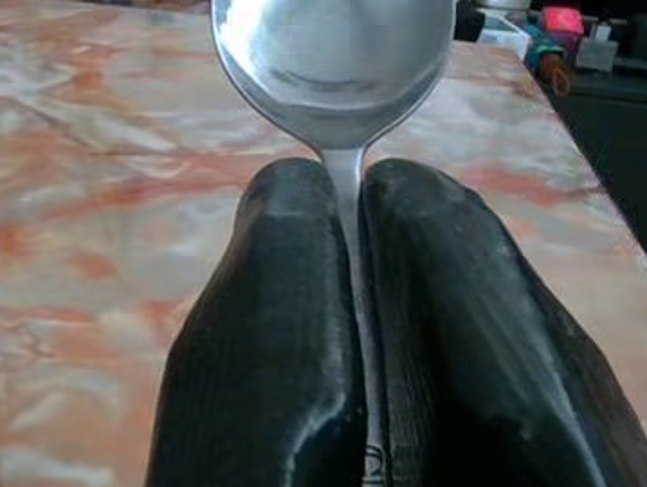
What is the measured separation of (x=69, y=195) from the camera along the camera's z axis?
1.264 ft

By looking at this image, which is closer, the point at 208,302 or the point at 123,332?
the point at 208,302

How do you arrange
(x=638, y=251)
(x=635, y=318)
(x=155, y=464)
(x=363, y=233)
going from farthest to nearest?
(x=638, y=251) → (x=635, y=318) → (x=363, y=233) → (x=155, y=464)

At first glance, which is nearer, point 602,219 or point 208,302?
point 208,302

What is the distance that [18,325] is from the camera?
282mm

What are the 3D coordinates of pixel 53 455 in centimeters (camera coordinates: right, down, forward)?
(-8.7, 6.9, 22.8)

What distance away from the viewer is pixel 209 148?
1.522 feet

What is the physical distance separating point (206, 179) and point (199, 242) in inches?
2.97

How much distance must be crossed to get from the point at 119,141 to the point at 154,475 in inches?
16.56

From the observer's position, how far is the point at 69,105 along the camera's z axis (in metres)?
0.506

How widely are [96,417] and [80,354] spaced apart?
36 mm

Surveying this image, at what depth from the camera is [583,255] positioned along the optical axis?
15.41 inches

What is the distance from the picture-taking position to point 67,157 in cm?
42.7

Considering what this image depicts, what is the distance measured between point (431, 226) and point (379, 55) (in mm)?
54

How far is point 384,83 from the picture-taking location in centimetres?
12.4

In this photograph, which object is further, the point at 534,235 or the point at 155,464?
the point at 534,235

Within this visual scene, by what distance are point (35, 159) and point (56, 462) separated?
0.801 ft

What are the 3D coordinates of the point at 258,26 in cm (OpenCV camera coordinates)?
(-1.1, -3.6, 12.0)

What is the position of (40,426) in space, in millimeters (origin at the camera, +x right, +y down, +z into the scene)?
(-96, 62, 238)

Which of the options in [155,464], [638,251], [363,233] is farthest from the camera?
[638,251]

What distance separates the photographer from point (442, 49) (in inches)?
4.95

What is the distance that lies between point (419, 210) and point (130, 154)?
1.271ft

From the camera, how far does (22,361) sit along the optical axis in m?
0.264
